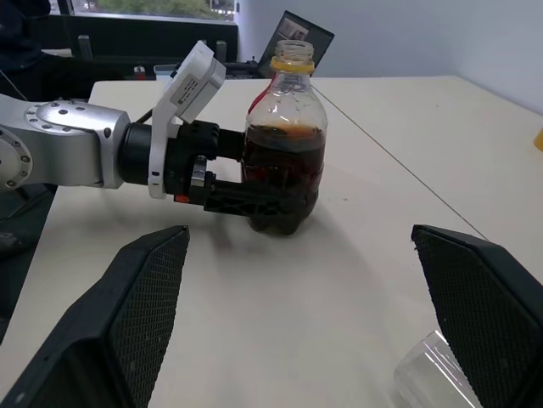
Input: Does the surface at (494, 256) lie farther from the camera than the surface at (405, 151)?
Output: no
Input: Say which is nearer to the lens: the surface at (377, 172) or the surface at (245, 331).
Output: the surface at (245, 331)
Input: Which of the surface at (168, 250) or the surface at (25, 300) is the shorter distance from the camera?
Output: the surface at (168, 250)
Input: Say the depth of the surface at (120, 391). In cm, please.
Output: approx. 6.1 cm
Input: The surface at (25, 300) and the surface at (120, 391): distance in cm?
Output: approx. 21.7 cm
